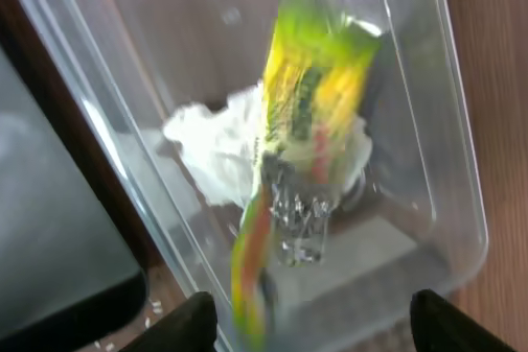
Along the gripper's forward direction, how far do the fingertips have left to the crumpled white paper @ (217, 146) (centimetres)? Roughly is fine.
12 centimetres

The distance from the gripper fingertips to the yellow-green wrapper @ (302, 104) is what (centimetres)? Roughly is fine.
10 centimetres

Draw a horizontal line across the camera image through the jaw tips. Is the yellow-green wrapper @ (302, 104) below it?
No

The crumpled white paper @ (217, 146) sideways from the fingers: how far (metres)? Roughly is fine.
Left by 0.05 metres

